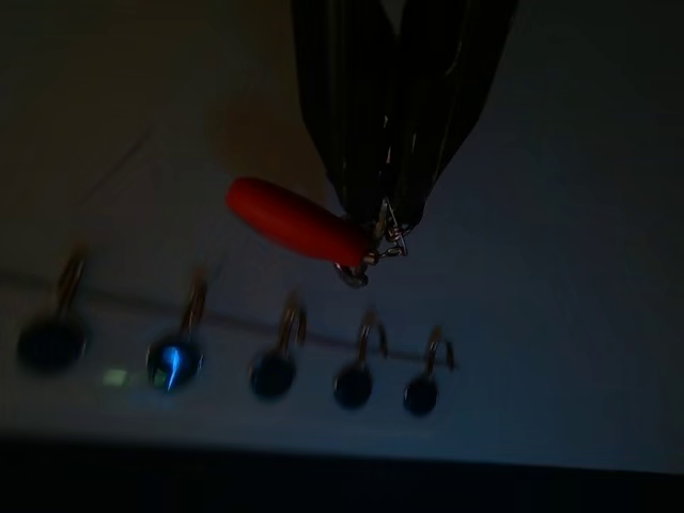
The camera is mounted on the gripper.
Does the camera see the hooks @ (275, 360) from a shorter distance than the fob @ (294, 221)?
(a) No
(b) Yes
(a)
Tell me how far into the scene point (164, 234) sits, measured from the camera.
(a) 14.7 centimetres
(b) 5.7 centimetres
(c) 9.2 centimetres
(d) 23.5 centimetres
(a)
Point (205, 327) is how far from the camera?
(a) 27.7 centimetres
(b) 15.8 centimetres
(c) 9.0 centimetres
(b)
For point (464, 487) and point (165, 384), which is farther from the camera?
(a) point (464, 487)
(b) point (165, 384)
(a)
